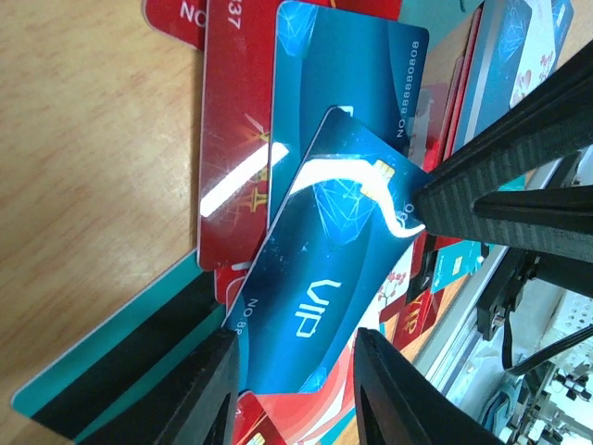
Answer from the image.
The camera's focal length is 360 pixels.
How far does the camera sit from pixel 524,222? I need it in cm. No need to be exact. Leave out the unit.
10
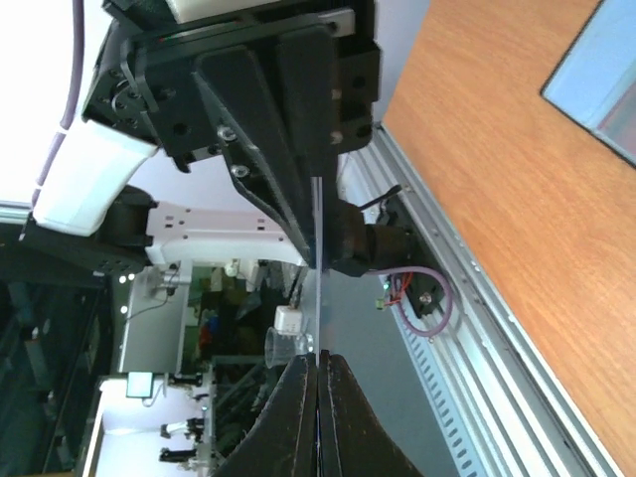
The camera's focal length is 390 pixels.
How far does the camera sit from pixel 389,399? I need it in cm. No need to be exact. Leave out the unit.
56
